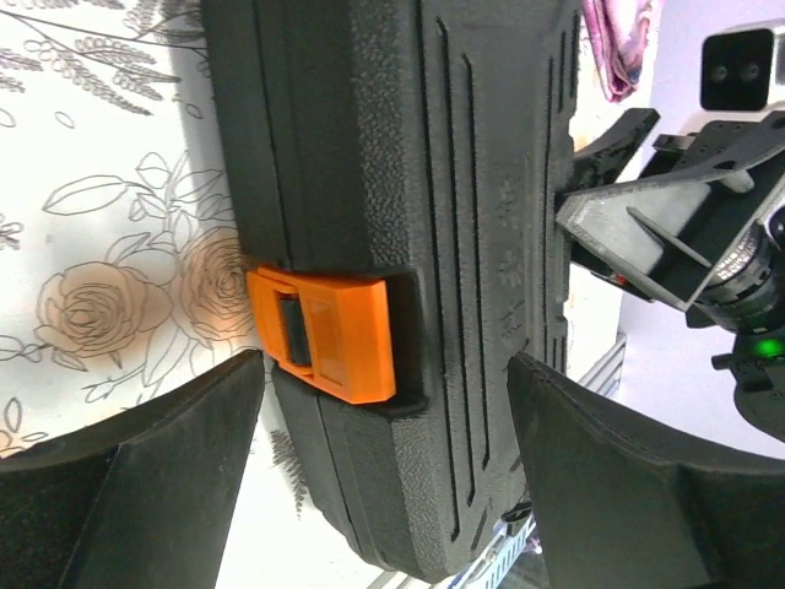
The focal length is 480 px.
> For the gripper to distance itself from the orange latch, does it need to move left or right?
Right
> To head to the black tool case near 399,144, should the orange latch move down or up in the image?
Up
